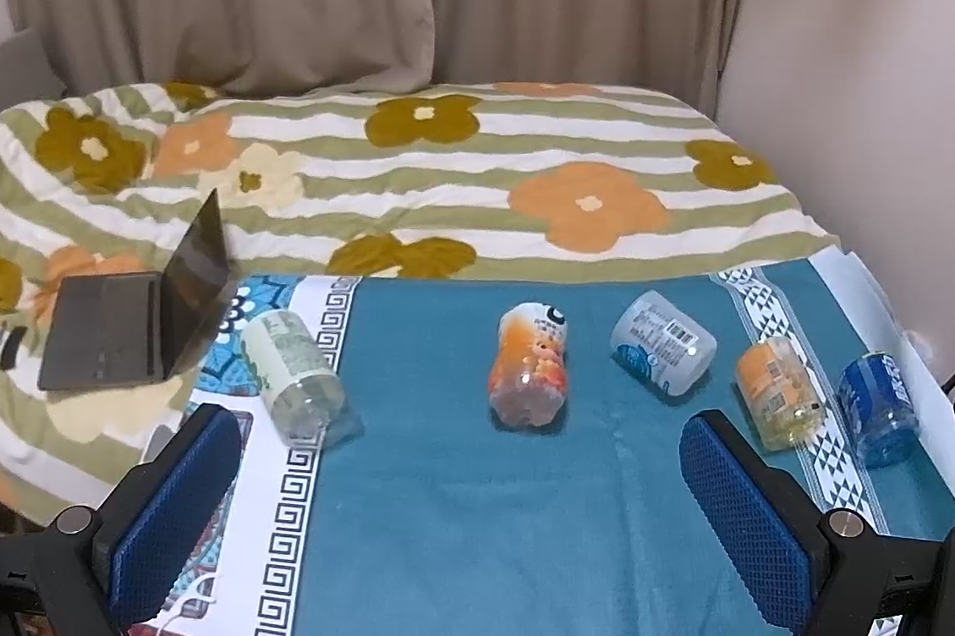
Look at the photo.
Swinging the camera right or left would put the blue cup near 876,407 closer to the centre of view. Which is it?
1) left
2) right
Answer:
2
To slide the open laptop away from the centre of the photo, which side of it should you push on, right or left?
1) left
2) right
Answer:
2
If the orange cartoon cup near 529,364 is handed over to where the orange-label cup near 779,393 sits, which way does it travel in the image, right or left?
1) right
2) left
Answer:
1
Which of the blue cup near 876,407 or the orange cartoon cup near 529,364 could be slid right, as the camera sees it, without getting any closer to the other?
1) the orange cartoon cup
2) the blue cup
Answer:
2
Which side edge of the image is the open laptop not nearer to than the orange-label cup near 779,393, right or left?
1) right
2) left
Answer:
1
If the rule is 'grab the orange-label cup near 779,393 unless it is farther from the camera than the open laptop', should the orange-label cup near 779,393 be grabbed?
1) yes
2) no
Answer:
1
